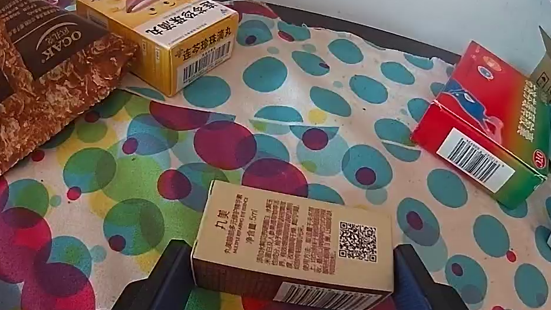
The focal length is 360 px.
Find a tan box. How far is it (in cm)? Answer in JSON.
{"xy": [294, 245], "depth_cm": 11.4}
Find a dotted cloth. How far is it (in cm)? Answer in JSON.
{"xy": [27, 257], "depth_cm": 11.5}
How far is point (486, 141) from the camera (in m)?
0.171
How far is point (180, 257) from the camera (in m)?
0.106
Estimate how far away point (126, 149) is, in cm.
15.9
